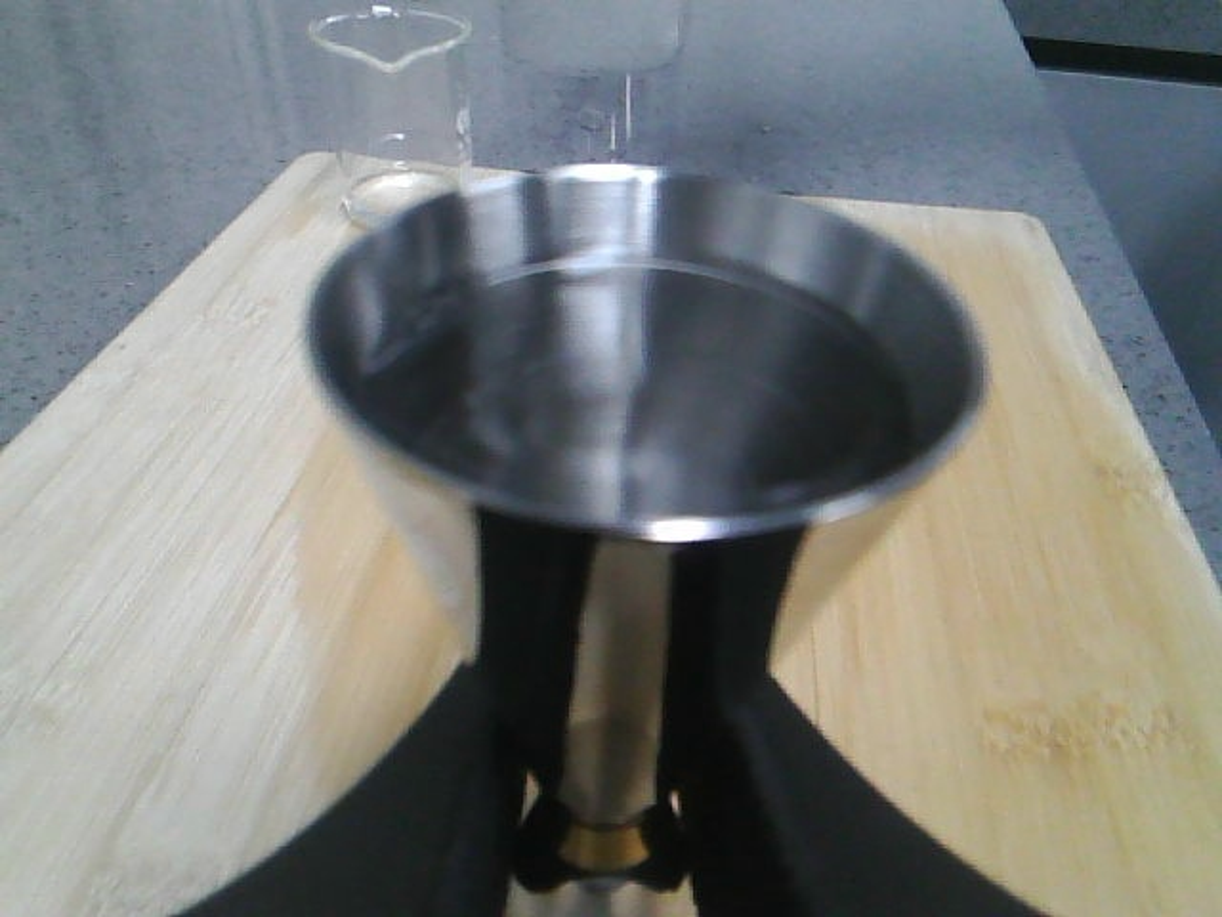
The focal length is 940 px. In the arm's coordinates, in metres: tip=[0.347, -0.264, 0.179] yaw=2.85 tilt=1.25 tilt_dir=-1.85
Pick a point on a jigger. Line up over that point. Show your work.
Jigger: at (625, 390)
Spot straight below the gripper: (608, 687)
Gap right in the picture ≈ 0.002 m
Gap up in the picture ≈ 0.020 m
Picture right, in the arm's axes = (cos(yaw), sin(yaw)) = (cos(2.85), sin(2.85)) = (-0.958, 0.287)
Picture up, in the arm's axes = (-sin(yaw), cos(yaw)) = (-0.287, -0.958)
Move = gap right × picture right + gap up × picture up = 0.002 × (-0.958, 0.287) + 0.020 × (-0.287, -0.958) = (-0.008, -0.019) m
Goal = tip + move = (0.347, -0.264) + (-0.008, -0.019) = (0.339, -0.283) m
Distance to move = √((-0.008)² + (-0.019)²) = 0.021 m
Already lined up (within 0.02 m)? 0.021 ≥ 0.02, so no
